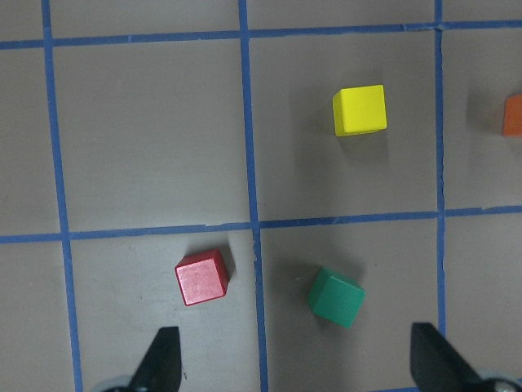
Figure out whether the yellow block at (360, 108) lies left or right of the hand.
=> Right
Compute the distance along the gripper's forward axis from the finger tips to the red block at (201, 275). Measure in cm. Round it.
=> Approx. 27 centimeters
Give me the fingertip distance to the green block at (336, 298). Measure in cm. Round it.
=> Approx. 29 centimeters
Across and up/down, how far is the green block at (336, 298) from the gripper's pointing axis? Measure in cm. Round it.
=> 7 centimeters right, 9 centimeters down
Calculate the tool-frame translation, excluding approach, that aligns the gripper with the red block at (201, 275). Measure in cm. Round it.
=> 8 centimeters left, 6 centimeters down
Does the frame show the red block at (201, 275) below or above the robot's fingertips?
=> Above
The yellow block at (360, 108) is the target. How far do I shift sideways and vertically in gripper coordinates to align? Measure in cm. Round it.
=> 9 centimeters right, 13 centimeters up
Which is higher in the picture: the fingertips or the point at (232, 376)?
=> The fingertips
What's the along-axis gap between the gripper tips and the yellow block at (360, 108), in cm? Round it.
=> Approx. 28 centimeters
